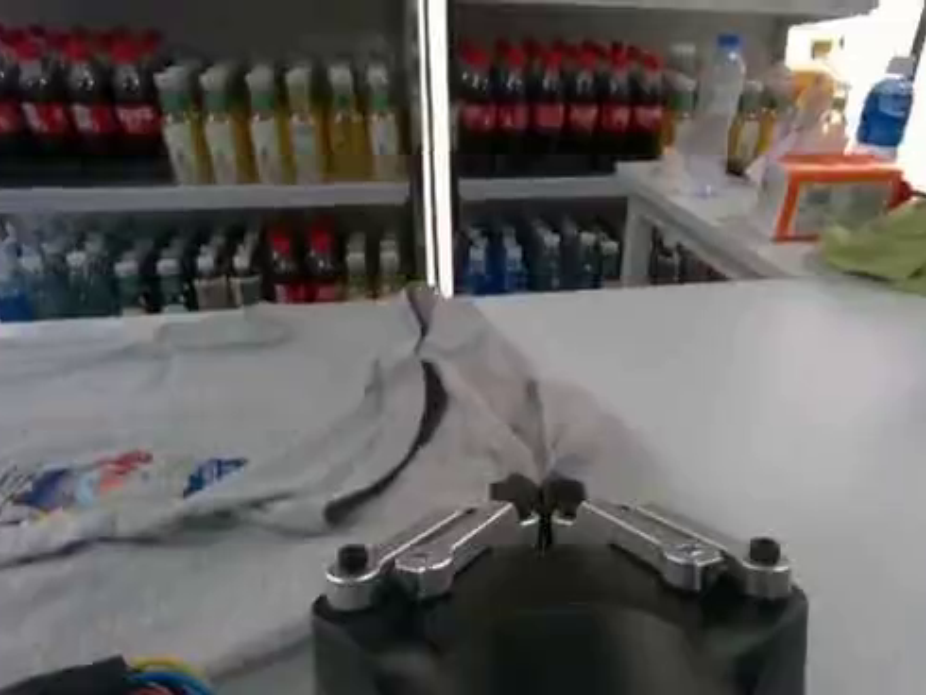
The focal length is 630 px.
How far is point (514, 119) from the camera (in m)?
1.229
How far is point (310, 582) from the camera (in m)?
0.273
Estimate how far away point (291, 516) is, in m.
0.305
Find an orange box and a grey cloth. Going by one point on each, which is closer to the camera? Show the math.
Orange box: pixel (824, 189), depth ~ 73.7 cm
Grey cloth: pixel (186, 578), depth ~ 27.6 cm
Compare the depths: 27.6 < 73.7
Closer: grey cloth
